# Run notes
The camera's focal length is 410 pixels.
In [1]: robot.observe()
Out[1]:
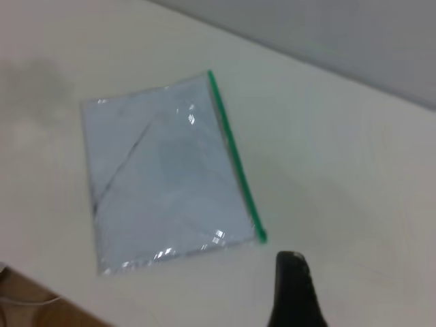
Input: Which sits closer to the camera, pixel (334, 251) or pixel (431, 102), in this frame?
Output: pixel (334, 251)
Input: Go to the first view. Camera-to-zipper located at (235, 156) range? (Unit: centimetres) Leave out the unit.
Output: 66.5
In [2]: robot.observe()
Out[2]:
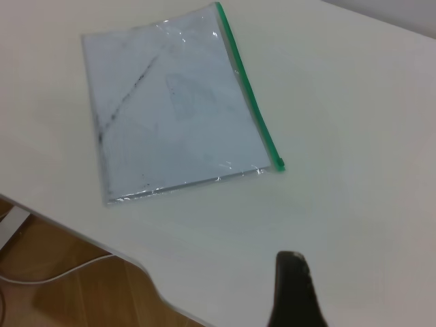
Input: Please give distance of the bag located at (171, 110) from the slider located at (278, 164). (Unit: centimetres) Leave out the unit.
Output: 17.5
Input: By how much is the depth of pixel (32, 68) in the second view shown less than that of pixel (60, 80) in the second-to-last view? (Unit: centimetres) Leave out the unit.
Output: 9.7
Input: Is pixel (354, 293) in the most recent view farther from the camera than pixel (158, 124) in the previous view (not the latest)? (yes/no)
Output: no
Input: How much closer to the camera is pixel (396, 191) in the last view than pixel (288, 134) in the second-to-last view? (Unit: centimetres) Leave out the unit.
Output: 15.0
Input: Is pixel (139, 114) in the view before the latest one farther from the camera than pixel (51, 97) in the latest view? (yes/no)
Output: yes
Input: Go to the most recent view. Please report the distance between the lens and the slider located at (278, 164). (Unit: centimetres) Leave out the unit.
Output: 56.0
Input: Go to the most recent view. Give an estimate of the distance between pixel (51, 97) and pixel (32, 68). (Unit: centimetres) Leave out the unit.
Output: 7.2
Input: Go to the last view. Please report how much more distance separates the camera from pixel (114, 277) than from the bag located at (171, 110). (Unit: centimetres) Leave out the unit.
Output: 73.1
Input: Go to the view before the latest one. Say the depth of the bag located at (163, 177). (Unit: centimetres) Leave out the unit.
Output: 63.9
